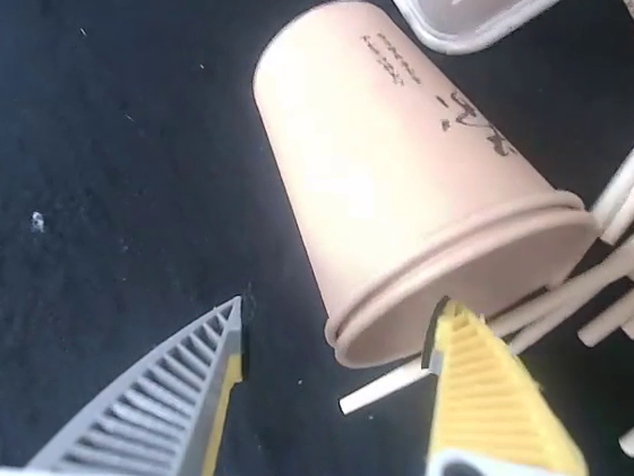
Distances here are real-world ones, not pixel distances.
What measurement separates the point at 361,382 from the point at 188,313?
0.076m

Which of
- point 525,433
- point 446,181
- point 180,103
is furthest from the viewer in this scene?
point 180,103

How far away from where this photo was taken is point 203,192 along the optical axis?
21.9 centimetres

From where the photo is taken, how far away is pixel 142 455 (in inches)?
3.24

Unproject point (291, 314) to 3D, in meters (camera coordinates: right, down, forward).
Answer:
(-0.010, 0.029, 0.193)

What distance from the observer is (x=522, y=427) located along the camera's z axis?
3.45 inches

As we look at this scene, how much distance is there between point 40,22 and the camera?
284 mm

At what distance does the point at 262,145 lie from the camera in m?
0.213

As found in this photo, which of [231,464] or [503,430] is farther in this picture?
[231,464]

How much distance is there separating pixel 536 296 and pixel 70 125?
227 millimetres

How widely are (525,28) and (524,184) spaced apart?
0.090 meters

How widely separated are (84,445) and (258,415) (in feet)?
0.373

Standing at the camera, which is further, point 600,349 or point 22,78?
point 22,78

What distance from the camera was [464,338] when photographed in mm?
114

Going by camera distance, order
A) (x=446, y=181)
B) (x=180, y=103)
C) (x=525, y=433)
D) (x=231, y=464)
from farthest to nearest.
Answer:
(x=180, y=103)
(x=231, y=464)
(x=446, y=181)
(x=525, y=433)

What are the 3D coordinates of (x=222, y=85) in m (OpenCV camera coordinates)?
(-0.042, -0.067, 0.227)

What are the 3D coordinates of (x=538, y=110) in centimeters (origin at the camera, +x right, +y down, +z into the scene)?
(7.4, -4.3, 17.6)

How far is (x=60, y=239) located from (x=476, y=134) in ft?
0.649

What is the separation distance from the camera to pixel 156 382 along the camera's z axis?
9.8 cm

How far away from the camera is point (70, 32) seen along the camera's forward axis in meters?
0.274

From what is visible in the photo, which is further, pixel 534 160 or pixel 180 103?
pixel 180 103

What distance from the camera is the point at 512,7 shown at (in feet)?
0.566
